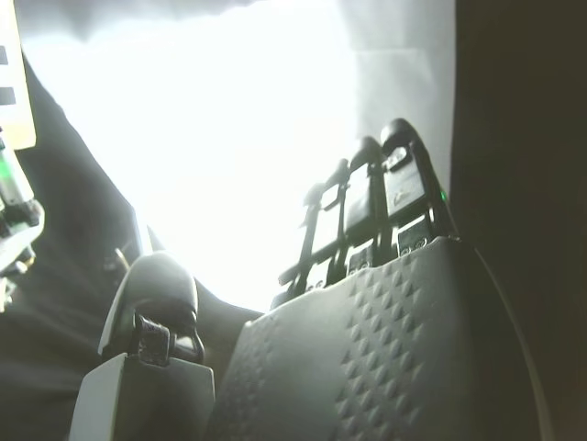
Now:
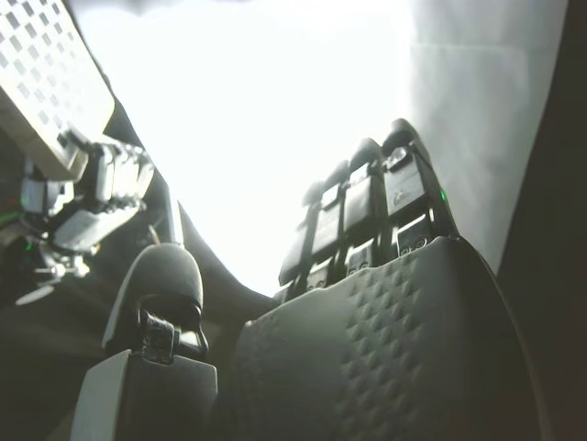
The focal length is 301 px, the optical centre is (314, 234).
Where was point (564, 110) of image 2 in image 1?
[472, 100]
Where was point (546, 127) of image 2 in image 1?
[459, 117]
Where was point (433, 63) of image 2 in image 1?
[354, 70]
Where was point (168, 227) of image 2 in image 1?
[137, 250]
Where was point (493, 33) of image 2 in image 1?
[397, 38]
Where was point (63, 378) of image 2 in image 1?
[45, 419]
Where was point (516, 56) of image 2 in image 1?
[420, 56]
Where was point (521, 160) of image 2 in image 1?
[444, 149]
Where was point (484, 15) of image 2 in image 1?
[387, 22]
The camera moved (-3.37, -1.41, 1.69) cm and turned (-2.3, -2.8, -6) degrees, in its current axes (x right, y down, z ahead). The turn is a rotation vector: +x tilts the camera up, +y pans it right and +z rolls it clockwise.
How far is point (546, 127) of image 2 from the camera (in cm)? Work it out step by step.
In image 1: (459, 117)
Lens distortion: small
Without the rotation = (459, 117) rotated by (2.3, 2.8, 6) degrees = (493, 117)
Shift in x = 493 − 546 = -53 px
Pixels from centre = 493 − 314 = 179 px
Depth = (focal length × move right − pixels from centre × move ahead) ÷ shift = (301 × (-3.37) − 179 × 1.69) ÷ (-53) = (-1014.37 − 302.51) ÷ (-53) = -1316.88 ÷ (-53) = 24.8 cm
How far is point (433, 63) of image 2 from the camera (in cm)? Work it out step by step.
In image 1: (354, 70)
Lens distortion: small
Without the rotation = (354, 70) rotated by (2.3, 2.8, 6) degrees = (388, 58)
Shift in x = 388 − 433 = -45 px
Pixels from centre = 388 − 314 = 74 px
Depth = (focal length × move right − pixels from centre × move ahead) ÷ shift = (301 × (-3.37) − 74 × 1.69) ÷ (-45) = (-1014.37 − 125.06) ÷ (-45) = -1139.43 ÷ (-45) = 25.3 cm
